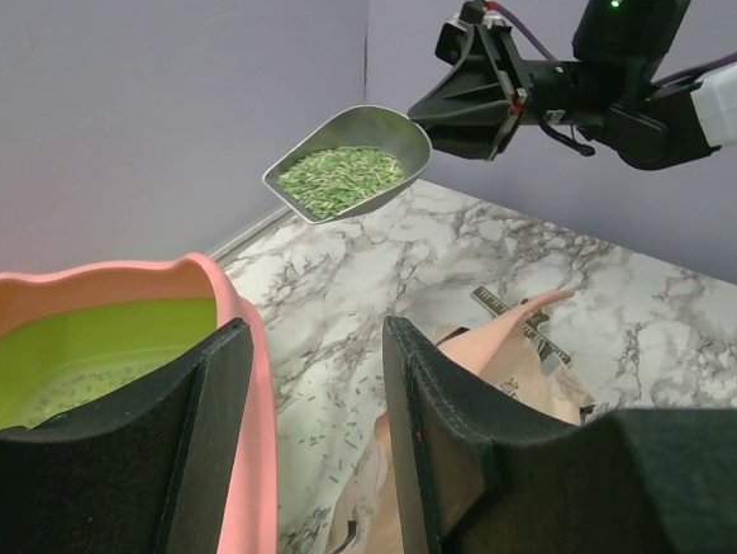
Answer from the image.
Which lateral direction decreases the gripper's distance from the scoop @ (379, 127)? right
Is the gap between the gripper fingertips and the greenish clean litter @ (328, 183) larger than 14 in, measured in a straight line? No
